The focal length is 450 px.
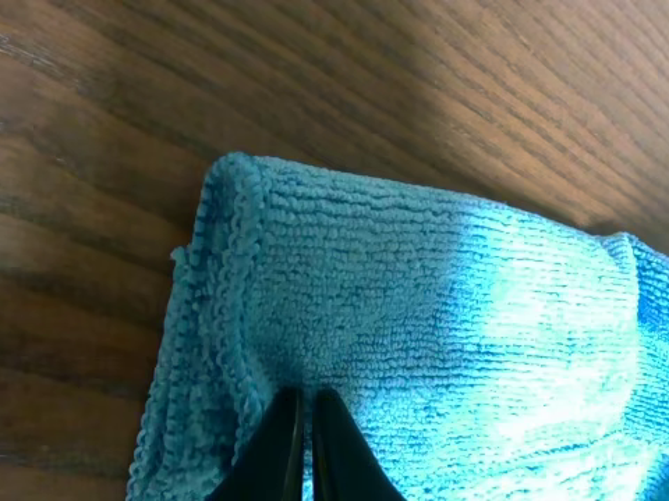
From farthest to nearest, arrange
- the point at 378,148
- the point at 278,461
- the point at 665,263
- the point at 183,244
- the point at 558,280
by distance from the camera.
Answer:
the point at 665,263
the point at 558,280
the point at 378,148
the point at 183,244
the point at 278,461

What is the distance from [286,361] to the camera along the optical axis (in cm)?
9.0

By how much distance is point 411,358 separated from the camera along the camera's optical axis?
106 millimetres

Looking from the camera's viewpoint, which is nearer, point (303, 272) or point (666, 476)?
point (303, 272)

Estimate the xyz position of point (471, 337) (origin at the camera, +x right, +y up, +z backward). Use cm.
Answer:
(3.4, -2.2, -11.5)

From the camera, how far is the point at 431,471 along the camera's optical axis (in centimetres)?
11.5

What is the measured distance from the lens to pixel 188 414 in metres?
0.081

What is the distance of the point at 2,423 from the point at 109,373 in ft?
0.059

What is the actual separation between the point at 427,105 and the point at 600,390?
104mm

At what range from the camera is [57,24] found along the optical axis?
69mm

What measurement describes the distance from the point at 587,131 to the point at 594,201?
0.077 feet

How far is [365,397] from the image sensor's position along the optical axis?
0.102 m

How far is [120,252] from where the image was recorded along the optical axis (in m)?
0.078

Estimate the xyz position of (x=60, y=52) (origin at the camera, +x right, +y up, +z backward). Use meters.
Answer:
(-0.044, 0.032, -0.070)

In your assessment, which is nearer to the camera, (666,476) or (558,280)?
(558,280)

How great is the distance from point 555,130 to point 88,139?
127 millimetres

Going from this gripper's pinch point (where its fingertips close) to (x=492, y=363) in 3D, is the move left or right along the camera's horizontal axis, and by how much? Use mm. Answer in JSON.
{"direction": "right", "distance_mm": 48}

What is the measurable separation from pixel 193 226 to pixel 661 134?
17.5cm

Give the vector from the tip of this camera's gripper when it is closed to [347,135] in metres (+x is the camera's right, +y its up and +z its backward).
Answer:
(0.010, 0.059, -0.006)

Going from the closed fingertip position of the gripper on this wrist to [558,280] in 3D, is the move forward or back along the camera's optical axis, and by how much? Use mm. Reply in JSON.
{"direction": "forward", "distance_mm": 31}

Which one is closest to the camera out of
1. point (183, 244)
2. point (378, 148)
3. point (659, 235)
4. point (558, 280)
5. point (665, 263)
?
point (183, 244)

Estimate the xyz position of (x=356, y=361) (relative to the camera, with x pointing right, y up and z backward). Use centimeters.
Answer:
(0.4, -2.4, -9.9)

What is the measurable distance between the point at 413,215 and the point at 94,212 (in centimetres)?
6.3

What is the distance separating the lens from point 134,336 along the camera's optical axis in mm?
82

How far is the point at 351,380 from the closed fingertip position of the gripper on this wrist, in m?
0.013

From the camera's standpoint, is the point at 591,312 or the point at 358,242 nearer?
the point at 358,242

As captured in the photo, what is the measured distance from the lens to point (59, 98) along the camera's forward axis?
0.070m
